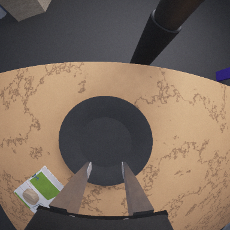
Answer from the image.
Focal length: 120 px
Find which of point (109, 40) and the cylinder at pixel (30, 196) lies farther from the camera. Return JSON.
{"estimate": "point (109, 40)"}
Can you tell how far the plate at pixel (105, 139) is from the camera, in inches? Return JSON.
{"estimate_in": 9.0}
Out of the book at pixel (42, 187) and point (51, 8), which one is the farther away? Return JSON.
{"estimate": "point (51, 8)"}
Range to point (183, 35), in inches? Return JSON.
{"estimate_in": 41.7}
Say how far the cylinder at pixel (30, 196) is from the plate at pixel (105, 139). In inches, please. Return JSON.
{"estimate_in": 9.9}
Estimate depth: point (222, 98). In inches, please. Return JSON.
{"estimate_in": 9.5}
